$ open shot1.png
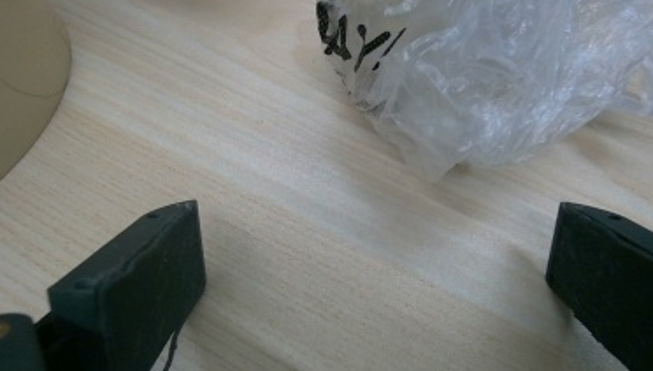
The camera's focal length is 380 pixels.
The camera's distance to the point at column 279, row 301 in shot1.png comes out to 9.7 cm.
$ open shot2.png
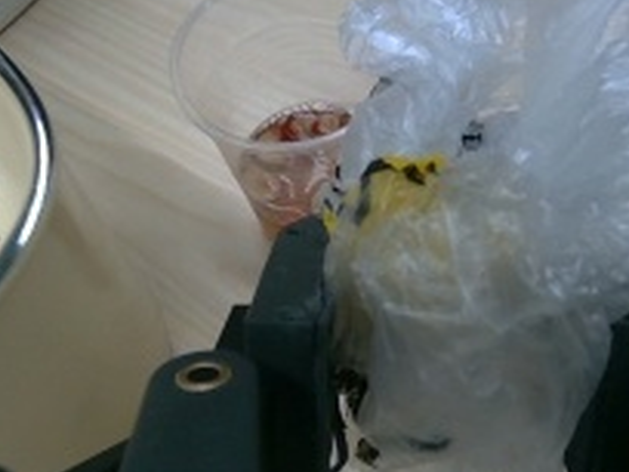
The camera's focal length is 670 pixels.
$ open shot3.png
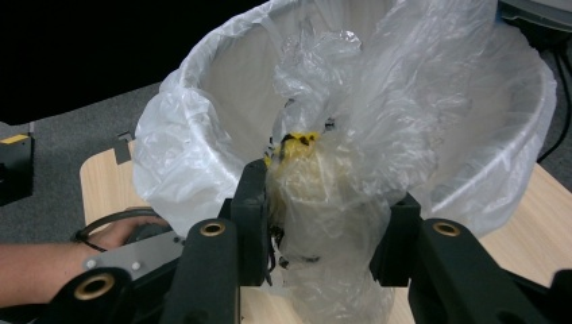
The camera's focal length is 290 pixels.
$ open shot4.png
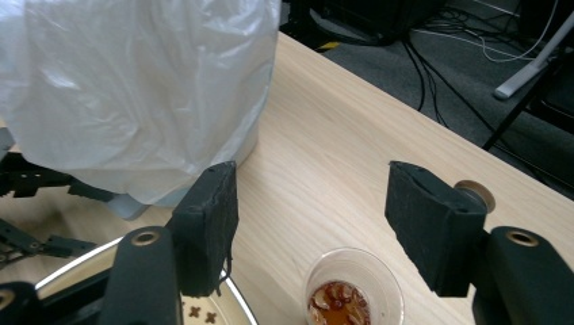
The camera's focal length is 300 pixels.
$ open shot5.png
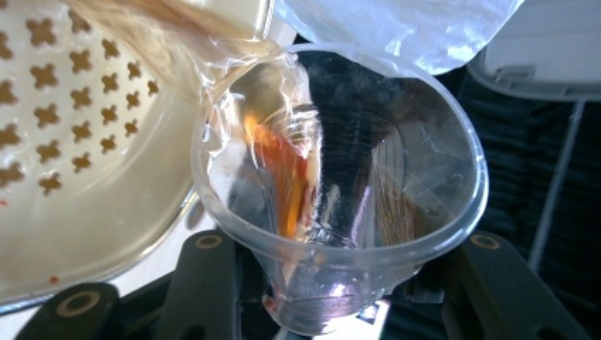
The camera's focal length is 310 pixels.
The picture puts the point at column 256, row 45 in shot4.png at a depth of 22.2 cm.
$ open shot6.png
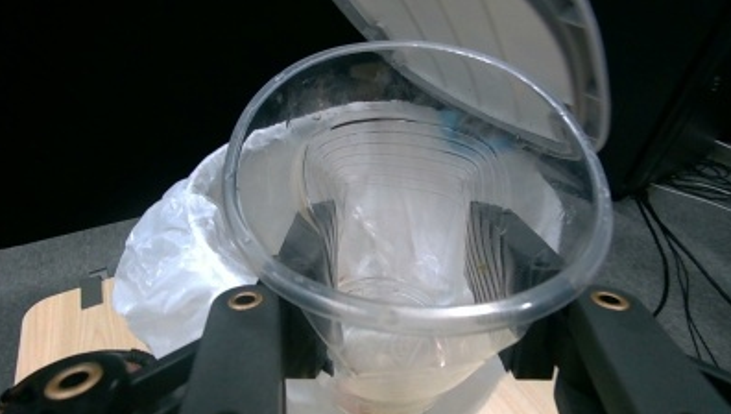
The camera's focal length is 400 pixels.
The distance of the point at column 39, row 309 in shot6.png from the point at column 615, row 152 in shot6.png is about 175.0 cm.
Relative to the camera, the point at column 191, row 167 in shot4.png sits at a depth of 27.0 cm.
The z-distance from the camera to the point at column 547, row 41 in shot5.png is 27.8 cm.
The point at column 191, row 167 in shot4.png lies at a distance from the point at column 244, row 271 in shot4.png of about 12.1 cm.
